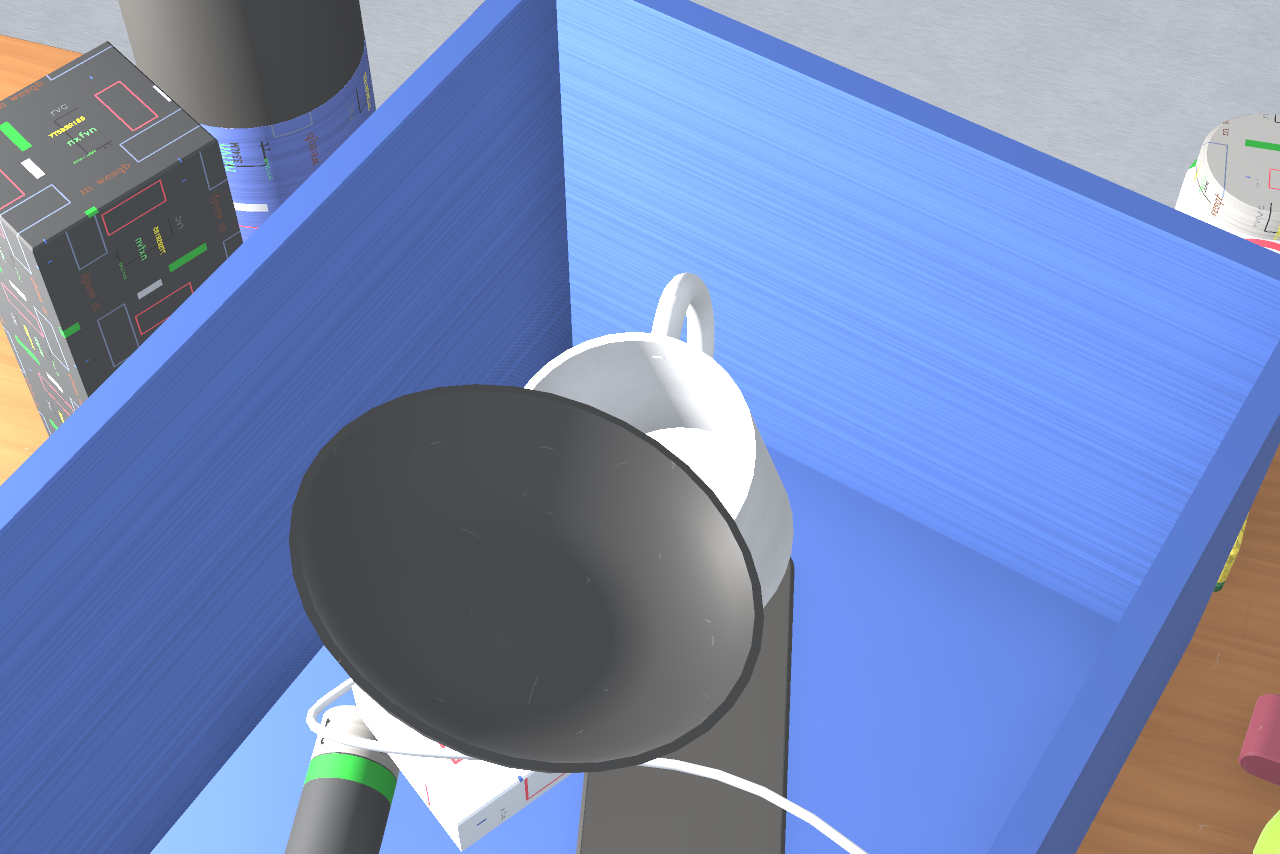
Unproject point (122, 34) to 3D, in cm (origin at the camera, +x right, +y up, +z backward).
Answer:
(-56.2, 42.6, -214.0)

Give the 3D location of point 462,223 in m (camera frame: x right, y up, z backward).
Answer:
(-0.065, 0.075, -0.723)

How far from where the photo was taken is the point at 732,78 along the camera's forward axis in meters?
0.685

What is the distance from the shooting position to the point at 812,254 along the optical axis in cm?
72.9

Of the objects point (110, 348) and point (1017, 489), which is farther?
point (1017, 489)

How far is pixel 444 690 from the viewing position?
1.890 ft

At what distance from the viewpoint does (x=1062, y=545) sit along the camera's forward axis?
0.772 m

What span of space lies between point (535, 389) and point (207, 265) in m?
0.146

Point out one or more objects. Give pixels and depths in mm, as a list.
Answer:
- bowl (526, 579): 614 mm

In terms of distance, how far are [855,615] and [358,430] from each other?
0.880 feet

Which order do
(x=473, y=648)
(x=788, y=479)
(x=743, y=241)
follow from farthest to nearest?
1. (x=788, y=479)
2. (x=743, y=241)
3. (x=473, y=648)

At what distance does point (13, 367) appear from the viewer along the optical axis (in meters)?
0.869

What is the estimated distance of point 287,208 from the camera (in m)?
0.628

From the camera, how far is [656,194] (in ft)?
2.483

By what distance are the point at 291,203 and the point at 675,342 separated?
0.132 metres

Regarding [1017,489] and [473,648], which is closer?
[473,648]

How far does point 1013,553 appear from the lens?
79.4cm

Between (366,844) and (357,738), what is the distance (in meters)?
0.043
